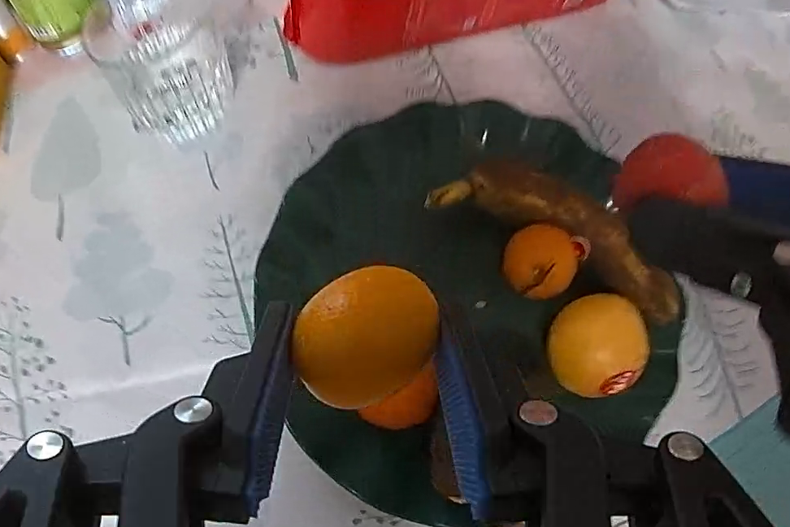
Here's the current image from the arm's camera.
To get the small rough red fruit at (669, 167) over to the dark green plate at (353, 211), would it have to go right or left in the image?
left
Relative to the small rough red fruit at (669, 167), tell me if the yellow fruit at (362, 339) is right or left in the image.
left
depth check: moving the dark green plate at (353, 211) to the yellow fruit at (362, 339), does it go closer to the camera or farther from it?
closer
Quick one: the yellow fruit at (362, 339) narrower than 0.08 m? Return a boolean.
true
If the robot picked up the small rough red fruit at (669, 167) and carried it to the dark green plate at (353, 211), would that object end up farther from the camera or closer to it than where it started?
farther
